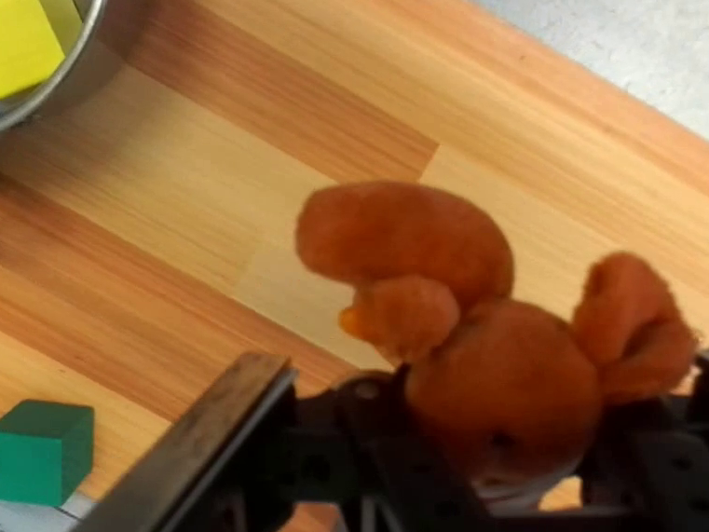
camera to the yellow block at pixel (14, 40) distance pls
About 232 mm.
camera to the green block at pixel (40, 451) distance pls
About 267 mm.
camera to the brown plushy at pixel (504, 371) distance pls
About 123 mm.
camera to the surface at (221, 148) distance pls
About 268 mm.
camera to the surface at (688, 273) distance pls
About 263 mm.
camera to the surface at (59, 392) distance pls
About 297 mm.
